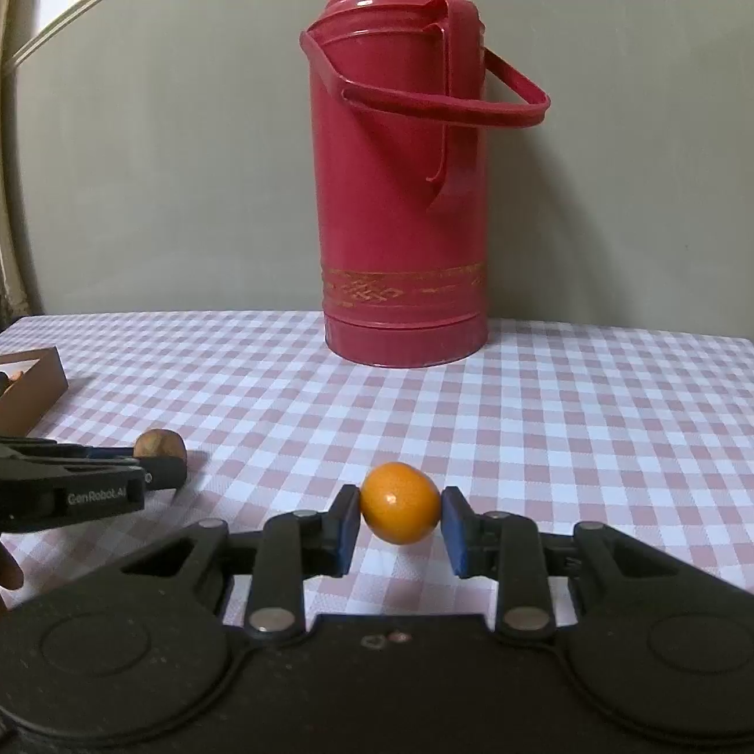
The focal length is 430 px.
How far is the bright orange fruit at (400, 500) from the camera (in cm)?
14.5
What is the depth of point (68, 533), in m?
0.190
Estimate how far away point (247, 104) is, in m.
0.406
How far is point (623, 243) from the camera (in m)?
0.399
